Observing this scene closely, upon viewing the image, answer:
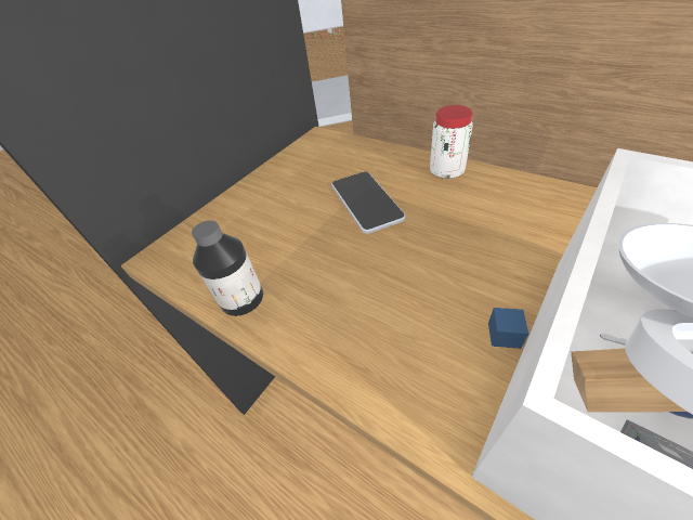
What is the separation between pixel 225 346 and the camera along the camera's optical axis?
834 millimetres

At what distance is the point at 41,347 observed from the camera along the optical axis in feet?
4.138

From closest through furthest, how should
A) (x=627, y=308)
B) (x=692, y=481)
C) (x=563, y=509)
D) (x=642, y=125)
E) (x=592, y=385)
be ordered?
(x=692, y=481) < (x=563, y=509) < (x=592, y=385) < (x=627, y=308) < (x=642, y=125)

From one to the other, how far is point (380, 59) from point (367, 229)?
515mm

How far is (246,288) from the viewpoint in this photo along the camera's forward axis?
1.418 feet

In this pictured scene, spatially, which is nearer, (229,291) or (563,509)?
(563,509)

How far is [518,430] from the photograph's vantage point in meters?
0.203

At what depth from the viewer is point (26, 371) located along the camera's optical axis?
1.197 m

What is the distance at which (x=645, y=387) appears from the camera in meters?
0.266

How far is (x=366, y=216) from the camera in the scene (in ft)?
1.834

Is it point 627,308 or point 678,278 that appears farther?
point 627,308

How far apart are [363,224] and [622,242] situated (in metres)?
0.333

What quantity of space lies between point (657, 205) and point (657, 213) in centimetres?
1.0

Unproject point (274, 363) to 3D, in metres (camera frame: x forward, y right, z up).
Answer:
(0.403, -0.085, -0.122)

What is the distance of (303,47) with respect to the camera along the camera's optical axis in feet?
2.323

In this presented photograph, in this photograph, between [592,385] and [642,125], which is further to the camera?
[642,125]

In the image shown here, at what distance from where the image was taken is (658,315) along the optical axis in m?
0.250

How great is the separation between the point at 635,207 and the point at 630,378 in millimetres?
185

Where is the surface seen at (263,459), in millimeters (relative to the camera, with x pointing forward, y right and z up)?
(924, -225, -542)

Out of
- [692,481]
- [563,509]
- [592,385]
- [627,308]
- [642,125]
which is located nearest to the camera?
[692,481]

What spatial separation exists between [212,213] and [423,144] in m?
0.571

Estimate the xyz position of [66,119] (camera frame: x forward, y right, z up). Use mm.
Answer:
(429, -353, 177)

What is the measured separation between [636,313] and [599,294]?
4.0 cm
